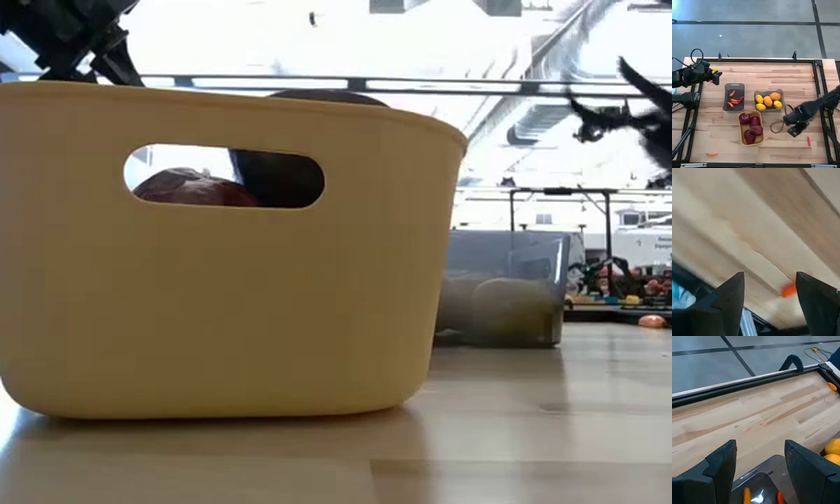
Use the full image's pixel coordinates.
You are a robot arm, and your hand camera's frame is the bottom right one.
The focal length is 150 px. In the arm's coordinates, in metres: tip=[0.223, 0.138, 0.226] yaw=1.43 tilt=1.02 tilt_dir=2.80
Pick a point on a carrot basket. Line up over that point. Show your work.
Carrot basket: at (761, 480)
Where the gripper would land: (716, 501)
Gap right in the image ≈ 0.095 m
Gap up in the image ≈ 0.047 m
Image right, in the arm's axes = (cos(yaw), sin(yaw)) = (cos(1.43), sin(1.43)) = (0.140, 0.990)
Image up, in the arm's axes = (-sin(yaw), cos(yaw)) = (-0.990, 0.140)
Move = gap right × image right + gap up × image up = 0.095 × (0.140, 0.990) + 0.047 × (-0.990, 0.140) = (-0.033, 0.101) m
Goal = tip + move = (0.223, 0.138) + (-0.033, 0.101) = (0.190, 0.239) m
Length of the move = √((-0.033)² + 0.101²) = 0.106 m
Lined up already (within 0.02 m)? 0.106 ≥ 0.02, so no
